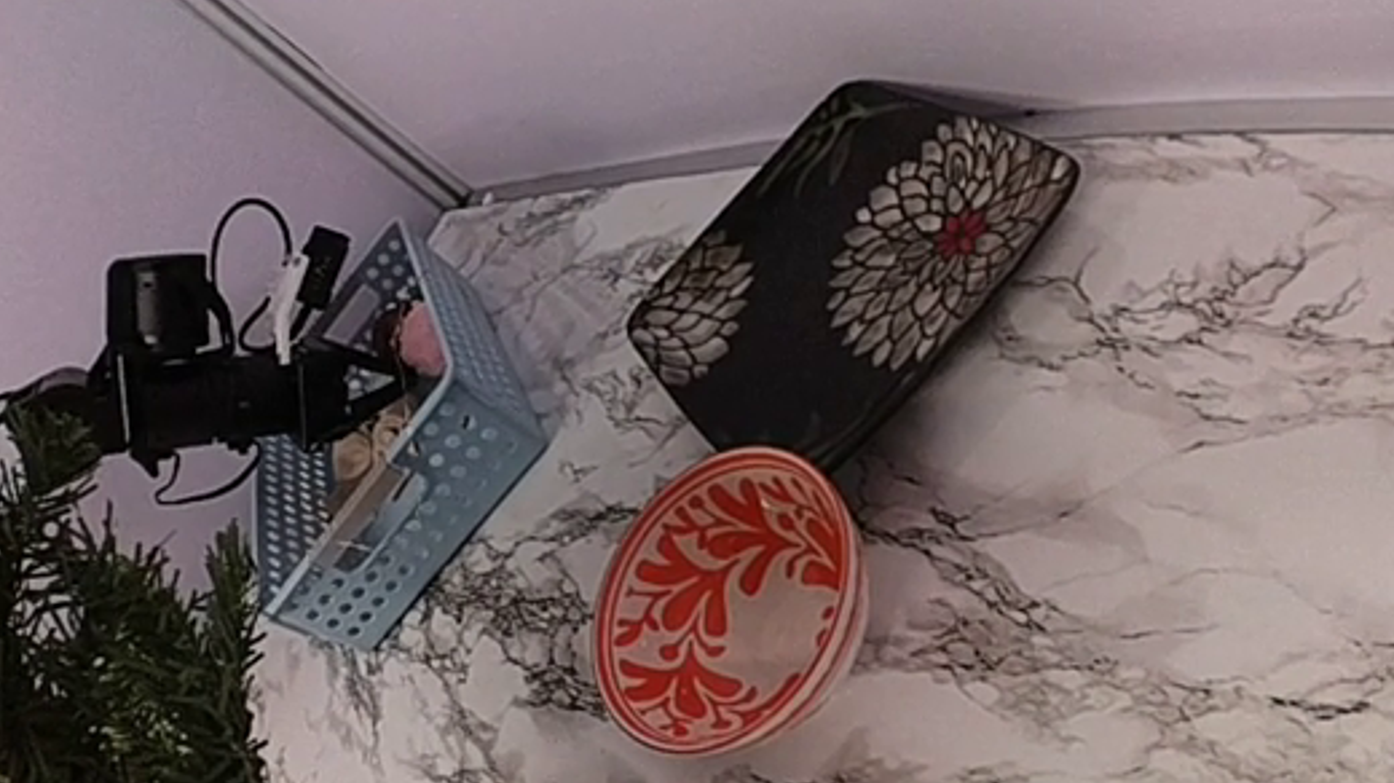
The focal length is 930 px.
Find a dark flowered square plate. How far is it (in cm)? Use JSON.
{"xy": [891, 215], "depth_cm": 44.0}
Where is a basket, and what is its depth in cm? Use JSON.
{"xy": [344, 577], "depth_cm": 50.1}
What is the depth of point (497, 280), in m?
0.705
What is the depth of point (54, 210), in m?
0.643
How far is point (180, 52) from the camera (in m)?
0.706
